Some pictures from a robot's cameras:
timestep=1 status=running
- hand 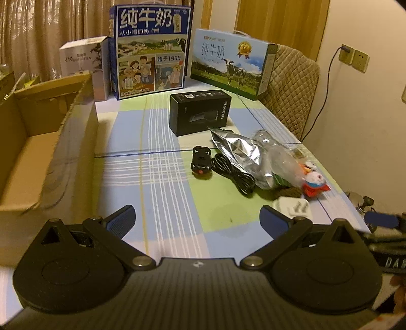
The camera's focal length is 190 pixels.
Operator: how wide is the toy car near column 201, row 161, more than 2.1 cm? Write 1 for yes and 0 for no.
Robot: 1
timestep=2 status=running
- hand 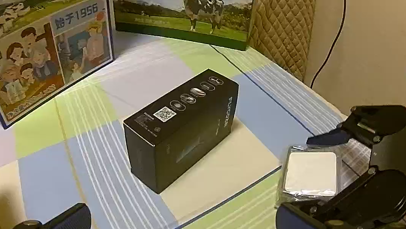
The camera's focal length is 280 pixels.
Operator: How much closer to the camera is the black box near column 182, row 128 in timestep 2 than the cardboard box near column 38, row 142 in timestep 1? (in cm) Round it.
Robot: 6 cm
